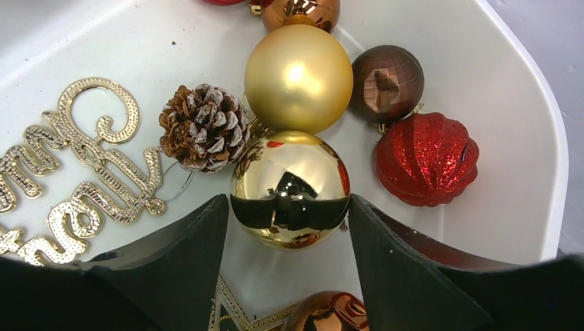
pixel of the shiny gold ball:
289,187
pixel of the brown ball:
388,83
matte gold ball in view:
1
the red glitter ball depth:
0.155 metres
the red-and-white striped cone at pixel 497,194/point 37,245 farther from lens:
red-and-white striped cone not visible
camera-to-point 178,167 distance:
0.156 metres
